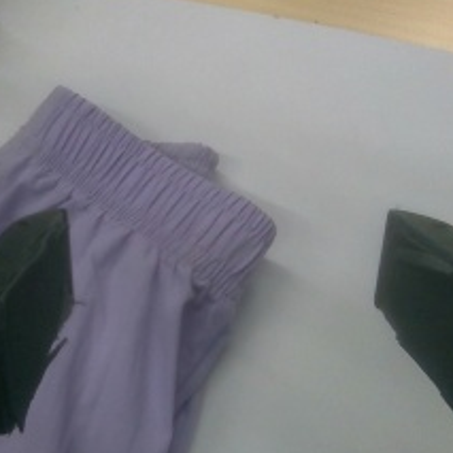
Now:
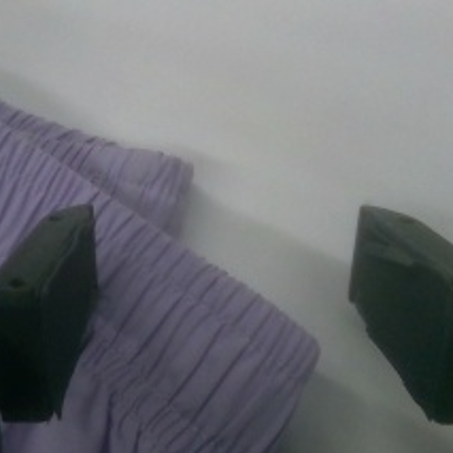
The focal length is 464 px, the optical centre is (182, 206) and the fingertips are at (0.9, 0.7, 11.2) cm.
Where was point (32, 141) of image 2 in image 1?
[121, 122]
